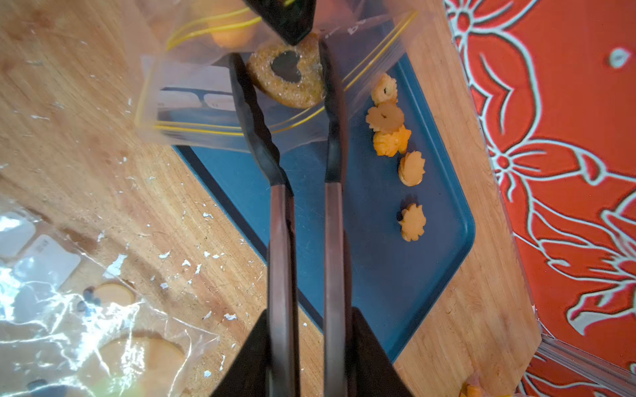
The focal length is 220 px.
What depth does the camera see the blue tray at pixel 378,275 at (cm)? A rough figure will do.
28cm.
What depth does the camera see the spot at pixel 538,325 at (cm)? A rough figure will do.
50cm.
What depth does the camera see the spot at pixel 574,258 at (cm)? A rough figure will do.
40cm.
